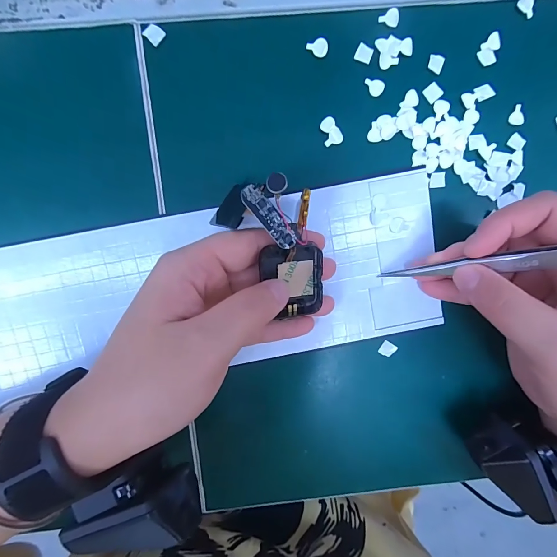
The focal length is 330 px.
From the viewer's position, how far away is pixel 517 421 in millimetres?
195

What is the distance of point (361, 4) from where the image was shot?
0.18 meters

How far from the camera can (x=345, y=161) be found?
194 millimetres

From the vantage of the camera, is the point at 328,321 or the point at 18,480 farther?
the point at 328,321

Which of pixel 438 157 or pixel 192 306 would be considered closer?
pixel 192 306

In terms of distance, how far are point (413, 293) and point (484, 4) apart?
0.17 meters

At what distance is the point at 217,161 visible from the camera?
0.20 m

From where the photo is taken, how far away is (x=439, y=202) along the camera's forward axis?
0.653 ft

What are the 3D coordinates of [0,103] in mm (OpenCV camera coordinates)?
(-391, -246, 469)

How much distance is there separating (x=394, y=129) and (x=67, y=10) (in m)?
0.19

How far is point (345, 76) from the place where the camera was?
188mm

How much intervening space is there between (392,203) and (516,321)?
9.0 centimetres

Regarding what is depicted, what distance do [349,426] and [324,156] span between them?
0.625ft

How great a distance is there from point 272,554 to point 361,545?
6.0 cm

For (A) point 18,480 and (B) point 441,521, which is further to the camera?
(B) point 441,521

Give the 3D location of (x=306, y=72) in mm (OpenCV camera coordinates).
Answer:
(16, -117, 188)

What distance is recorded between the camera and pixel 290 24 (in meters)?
0.18

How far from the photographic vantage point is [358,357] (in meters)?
0.25

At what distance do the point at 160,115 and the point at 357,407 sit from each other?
235mm

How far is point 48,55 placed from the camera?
472mm

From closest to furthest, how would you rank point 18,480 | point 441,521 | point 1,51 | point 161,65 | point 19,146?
1. point 18,480
2. point 161,65
3. point 1,51
4. point 19,146
5. point 441,521

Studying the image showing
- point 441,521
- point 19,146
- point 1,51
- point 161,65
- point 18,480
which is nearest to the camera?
point 18,480

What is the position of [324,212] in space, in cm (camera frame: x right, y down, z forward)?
(2.7, -3.8, 19.1)
